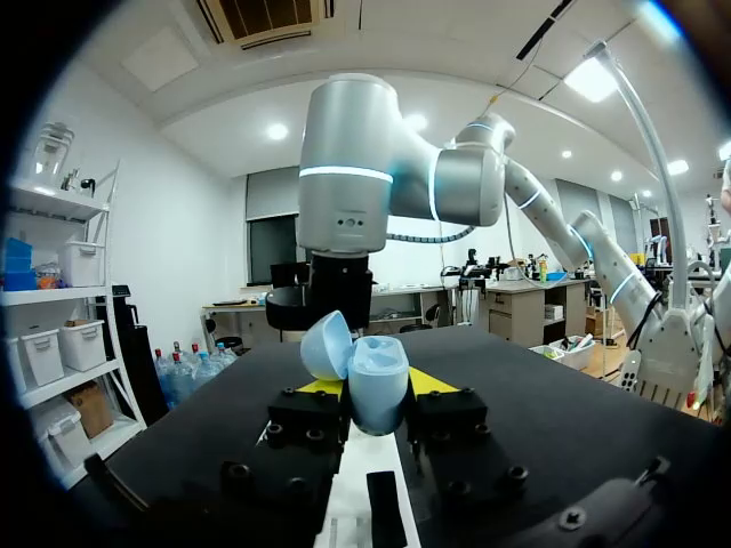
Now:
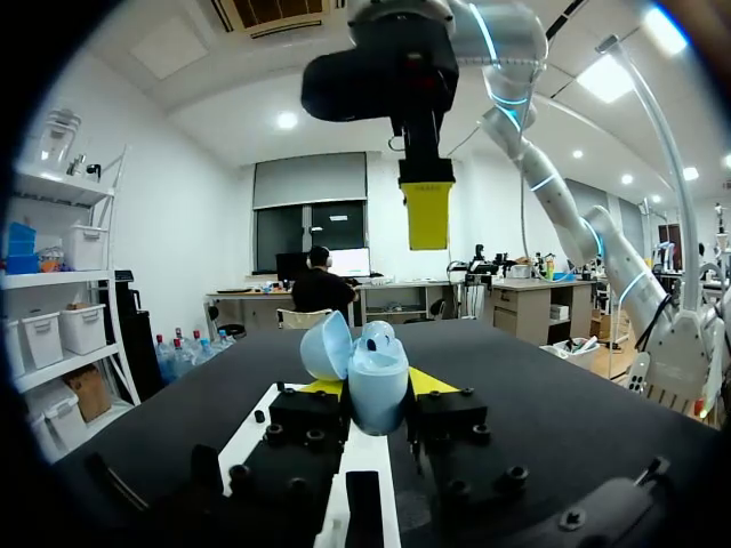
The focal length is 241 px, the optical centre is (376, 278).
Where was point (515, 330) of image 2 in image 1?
[510, 331]
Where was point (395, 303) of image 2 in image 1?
[391, 310]
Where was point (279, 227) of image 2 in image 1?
[272, 238]
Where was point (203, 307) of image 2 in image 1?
[200, 320]
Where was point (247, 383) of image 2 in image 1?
[255, 395]
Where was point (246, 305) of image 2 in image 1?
[242, 317]
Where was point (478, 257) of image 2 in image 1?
[470, 261]
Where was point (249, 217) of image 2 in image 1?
[242, 228]
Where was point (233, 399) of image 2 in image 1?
[244, 411]
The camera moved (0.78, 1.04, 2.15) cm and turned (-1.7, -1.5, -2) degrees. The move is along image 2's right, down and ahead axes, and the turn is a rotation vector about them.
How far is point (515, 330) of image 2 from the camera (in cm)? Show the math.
Match in image 1: (510, 331)
Lens distortion: too large to triangulate
Estimated depth ≈ 157.2 cm
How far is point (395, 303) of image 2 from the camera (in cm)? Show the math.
Match in image 1: (391, 310)
Lens distortion: small
Without the rotation = (391, 310) rotated by (1.7, 1.5, 2) degrees = (396, 303)
Disparity in x = 396 − 395 = 1 px, too small to triangulate
Estimated depth ≈ 272.5 cm
